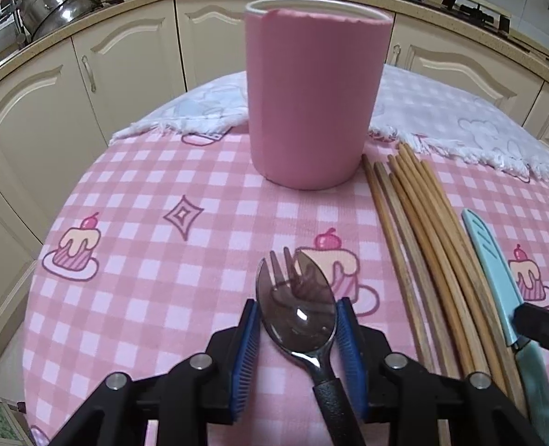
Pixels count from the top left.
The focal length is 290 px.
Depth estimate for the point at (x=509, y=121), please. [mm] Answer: About 269mm.
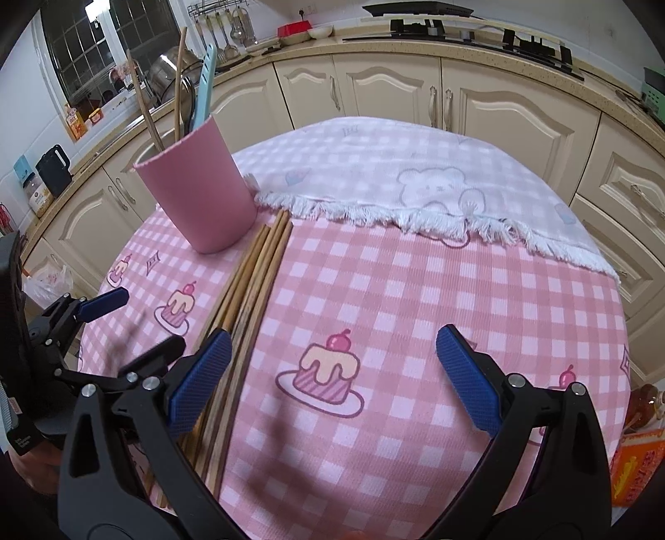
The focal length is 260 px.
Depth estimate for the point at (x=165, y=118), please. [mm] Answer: About 751mm.
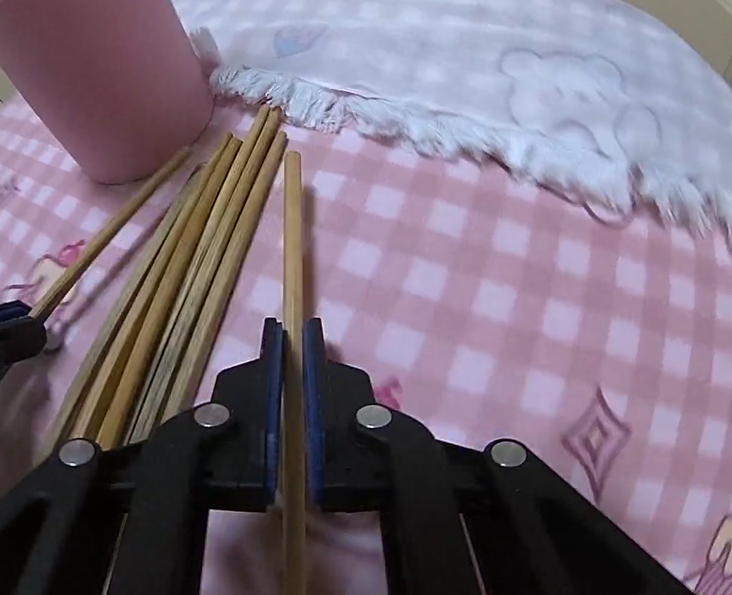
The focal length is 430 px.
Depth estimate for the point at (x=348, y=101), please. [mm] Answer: About 175mm.
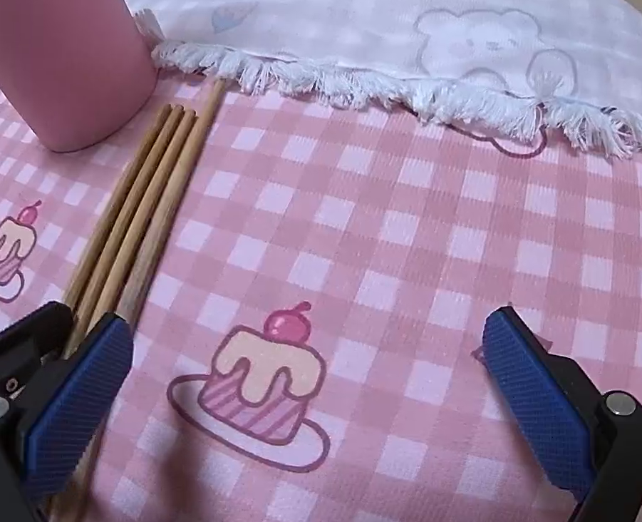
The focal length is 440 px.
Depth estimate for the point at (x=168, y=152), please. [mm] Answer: About 180mm.
